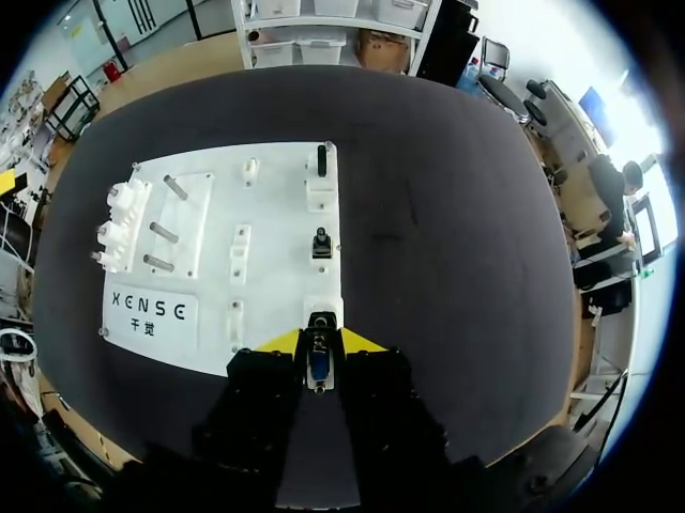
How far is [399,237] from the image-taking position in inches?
8.94

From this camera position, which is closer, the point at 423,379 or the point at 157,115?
the point at 423,379

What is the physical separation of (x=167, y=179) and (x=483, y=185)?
1.263 ft

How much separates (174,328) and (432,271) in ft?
0.886

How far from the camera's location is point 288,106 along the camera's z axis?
27.3cm

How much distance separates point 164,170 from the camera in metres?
0.226

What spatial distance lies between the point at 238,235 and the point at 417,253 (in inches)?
7.15

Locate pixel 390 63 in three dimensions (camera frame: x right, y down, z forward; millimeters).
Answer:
(381, -1185, 1035)

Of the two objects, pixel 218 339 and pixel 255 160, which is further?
pixel 255 160

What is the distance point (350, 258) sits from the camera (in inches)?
8.58

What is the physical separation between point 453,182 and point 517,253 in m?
0.137

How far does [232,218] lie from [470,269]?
264 millimetres

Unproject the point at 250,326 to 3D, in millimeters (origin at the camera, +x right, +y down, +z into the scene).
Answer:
(-71, 69, 187)

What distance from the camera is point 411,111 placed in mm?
287

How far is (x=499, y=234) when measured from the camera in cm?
23.8

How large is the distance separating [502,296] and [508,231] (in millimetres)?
94

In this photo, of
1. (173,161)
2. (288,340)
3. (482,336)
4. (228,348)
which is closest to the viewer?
(288,340)

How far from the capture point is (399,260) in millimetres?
220

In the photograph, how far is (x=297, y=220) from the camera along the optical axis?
0.216m

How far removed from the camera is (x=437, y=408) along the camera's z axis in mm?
178

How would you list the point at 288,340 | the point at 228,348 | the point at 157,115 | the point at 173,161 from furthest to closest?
the point at 157,115, the point at 173,161, the point at 228,348, the point at 288,340

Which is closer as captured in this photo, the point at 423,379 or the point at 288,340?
the point at 288,340

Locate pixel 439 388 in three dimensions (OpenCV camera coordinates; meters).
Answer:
(0.115, 0.146, 0.185)
